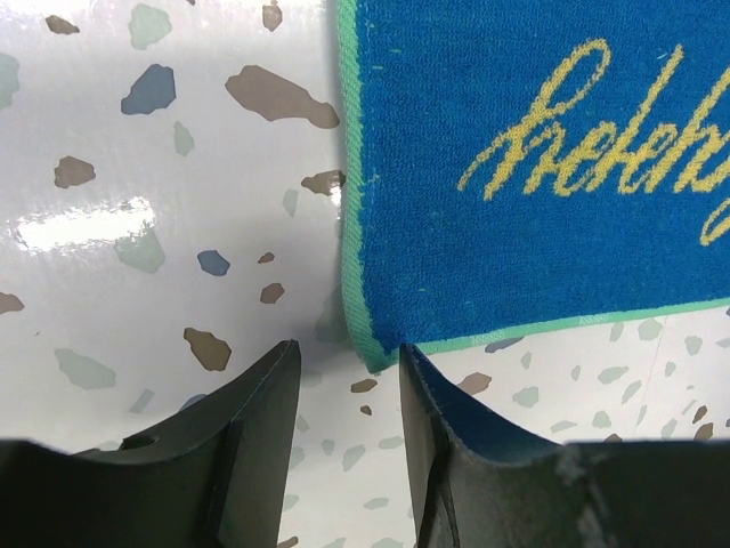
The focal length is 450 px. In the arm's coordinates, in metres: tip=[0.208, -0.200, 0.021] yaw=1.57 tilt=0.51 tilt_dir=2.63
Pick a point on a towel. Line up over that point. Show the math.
Towel: at (538, 145)
Where the gripper would land: (340, 334)
Offset right in the picture ≈ 0.065 m
Offset up in the picture ≈ 0.064 m
Picture right, in the arm's axes = (cos(yaw), sin(yaw)) = (cos(1.57), sin(1.57)) = (0.001, 1.000)
Picture up, in the arm's axes = (-sin(yaw), cos(yaw)) = (-1.000, 0.001)
Move = offset right * picture right + offset up * picture up = 0.065 * (0.001, 1.000) + 0.064 * (-1.000, 0.001) = (-0.064, 0.065) m
Goal = tip + move = (0.208, -0.200) + (-0.064, 0.065) = (0.144, -0.135) m
Distance to move = sqrt((-0.064)^2 + 0.065^2) = 0.091 m
Lined up before moving (within 0.02 m)? 0.091 >= 0.02, so no
